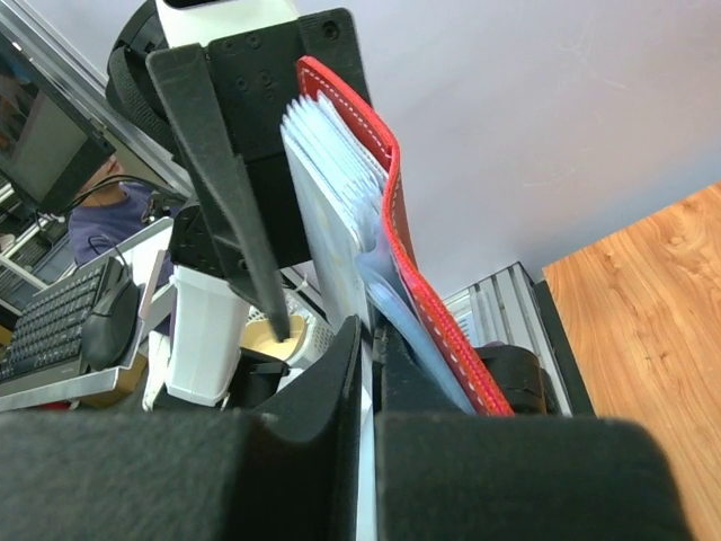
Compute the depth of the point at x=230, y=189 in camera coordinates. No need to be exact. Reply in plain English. Close to 0.17 m.
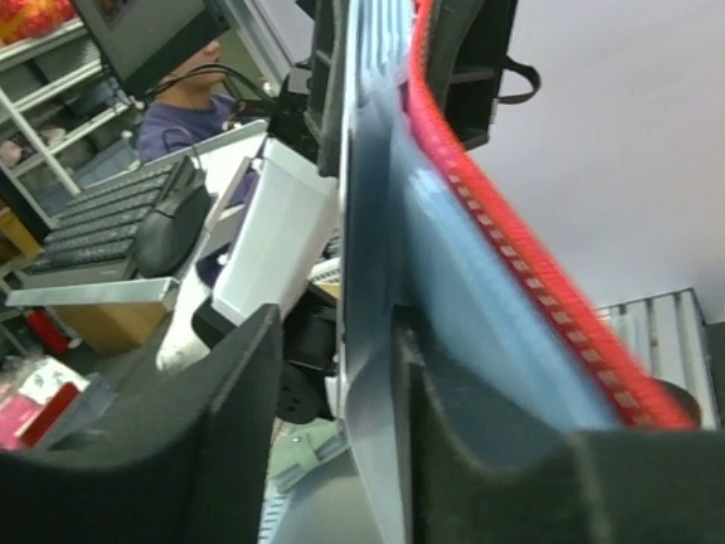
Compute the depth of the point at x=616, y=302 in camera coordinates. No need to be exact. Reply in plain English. Close to 0.74 m.
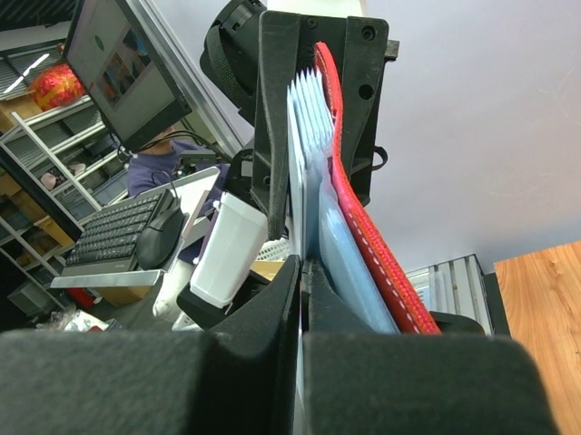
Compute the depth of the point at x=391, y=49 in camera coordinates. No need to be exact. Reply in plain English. Close to 0.22 m.
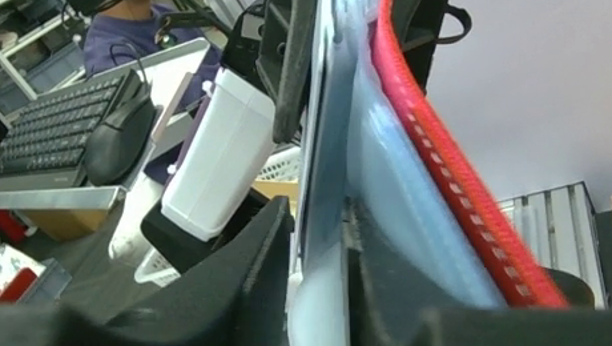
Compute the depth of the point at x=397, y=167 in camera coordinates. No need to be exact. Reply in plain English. Close to 0.11 m.
